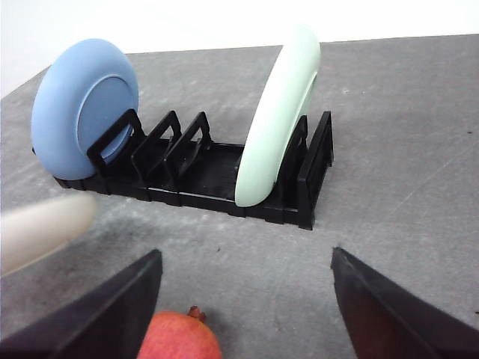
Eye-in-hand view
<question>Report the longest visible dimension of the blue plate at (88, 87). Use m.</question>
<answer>0.176m</answer>
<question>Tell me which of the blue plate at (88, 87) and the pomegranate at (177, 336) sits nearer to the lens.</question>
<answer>The pomegranate</answer>
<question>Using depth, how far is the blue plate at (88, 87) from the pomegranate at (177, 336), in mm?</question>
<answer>302mm</answer>
